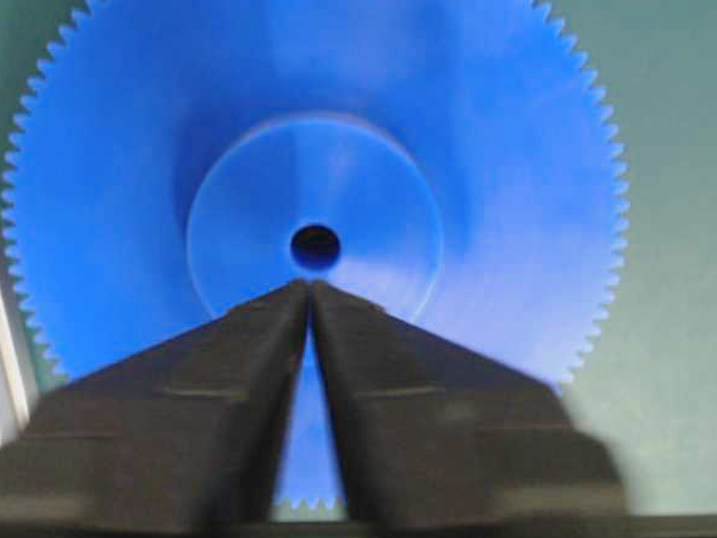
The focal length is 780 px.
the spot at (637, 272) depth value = 0.212 metres
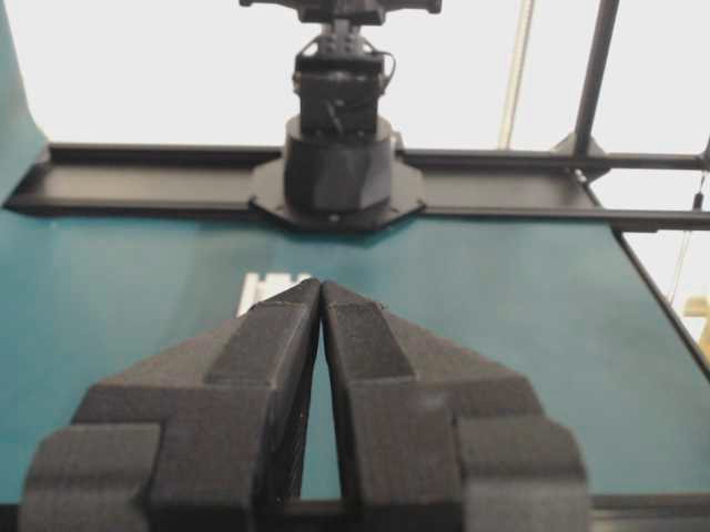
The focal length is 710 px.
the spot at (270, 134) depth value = 1.232 metres
